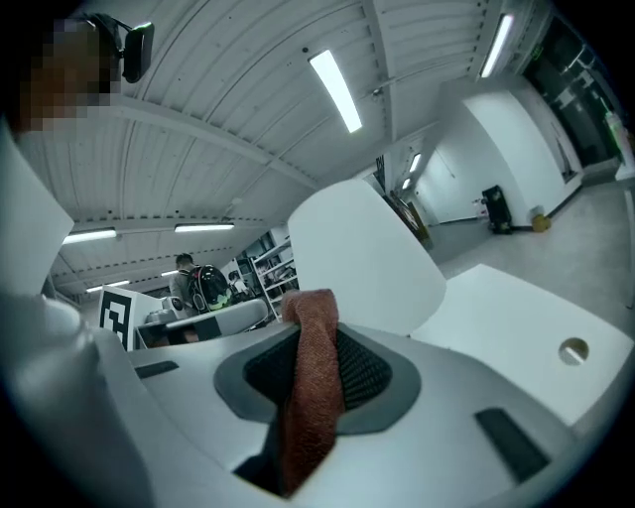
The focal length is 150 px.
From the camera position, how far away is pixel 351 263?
0.152 meters

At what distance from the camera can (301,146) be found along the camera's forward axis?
7.341ft

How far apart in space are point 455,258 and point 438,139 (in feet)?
9.102

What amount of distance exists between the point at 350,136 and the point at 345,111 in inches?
47.29

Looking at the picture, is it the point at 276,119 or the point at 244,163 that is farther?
the point at 244,163

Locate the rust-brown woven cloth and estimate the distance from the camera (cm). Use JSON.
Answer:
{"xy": [313, 377], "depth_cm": 7.8}

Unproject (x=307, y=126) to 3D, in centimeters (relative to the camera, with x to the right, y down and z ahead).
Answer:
(-14.2, -182.5, 187.2)

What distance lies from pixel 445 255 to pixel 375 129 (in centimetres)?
289.9

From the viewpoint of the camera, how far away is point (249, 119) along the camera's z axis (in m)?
1.391

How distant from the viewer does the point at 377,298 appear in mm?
135

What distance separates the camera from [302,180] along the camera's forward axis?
288.1cm

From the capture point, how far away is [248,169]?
7.288ft

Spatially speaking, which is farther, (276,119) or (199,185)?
(199,185)

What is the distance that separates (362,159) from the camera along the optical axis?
9.792 ft

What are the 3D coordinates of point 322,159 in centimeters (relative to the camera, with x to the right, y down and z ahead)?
(13.0, -183.8, 281.4)

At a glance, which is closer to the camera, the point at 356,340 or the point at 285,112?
the point at 356,340

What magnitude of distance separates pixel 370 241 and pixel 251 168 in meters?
2.743

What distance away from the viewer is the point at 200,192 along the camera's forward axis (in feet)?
6.943
